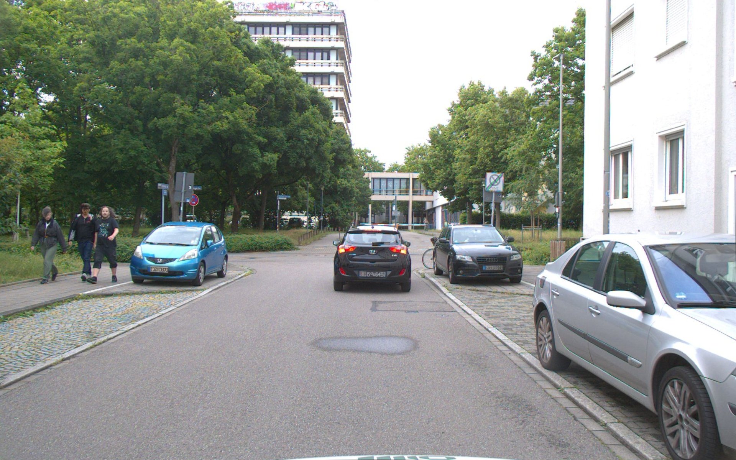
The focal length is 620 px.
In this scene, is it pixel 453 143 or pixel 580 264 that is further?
pixel 453 143

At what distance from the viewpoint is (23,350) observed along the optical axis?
785cm

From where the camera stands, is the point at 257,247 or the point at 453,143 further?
the point at 453,143

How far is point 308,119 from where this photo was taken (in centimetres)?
3841

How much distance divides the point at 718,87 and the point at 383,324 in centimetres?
747

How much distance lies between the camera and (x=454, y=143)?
182 feet

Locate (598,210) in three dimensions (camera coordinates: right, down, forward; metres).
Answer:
(6.11, -0.42, 16.87)

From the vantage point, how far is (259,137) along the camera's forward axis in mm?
36406

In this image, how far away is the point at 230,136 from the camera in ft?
119

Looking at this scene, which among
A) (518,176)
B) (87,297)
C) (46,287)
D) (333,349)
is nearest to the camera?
(333,349)

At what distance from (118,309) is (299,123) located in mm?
27951

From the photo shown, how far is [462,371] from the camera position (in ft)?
21.3

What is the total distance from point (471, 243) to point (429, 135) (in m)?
43.5

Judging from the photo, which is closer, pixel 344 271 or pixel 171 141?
pixel 344 271

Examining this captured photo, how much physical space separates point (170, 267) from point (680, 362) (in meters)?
12.7

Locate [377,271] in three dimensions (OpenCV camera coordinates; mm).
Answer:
(84, 962, 13647)

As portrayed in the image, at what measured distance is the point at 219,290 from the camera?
587 inches

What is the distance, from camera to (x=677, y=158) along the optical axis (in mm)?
13471

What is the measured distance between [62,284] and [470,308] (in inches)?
376

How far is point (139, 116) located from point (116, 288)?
23469 mm

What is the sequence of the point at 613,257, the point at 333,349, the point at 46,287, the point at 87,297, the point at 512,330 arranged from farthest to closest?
the point at 46,287 > the point at 87,297 > the point at 512,330 > the point at 333,349 > the point at 613,257

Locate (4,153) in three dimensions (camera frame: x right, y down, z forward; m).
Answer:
(-8.90, -1.67, 14.91)

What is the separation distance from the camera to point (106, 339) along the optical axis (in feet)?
28.6
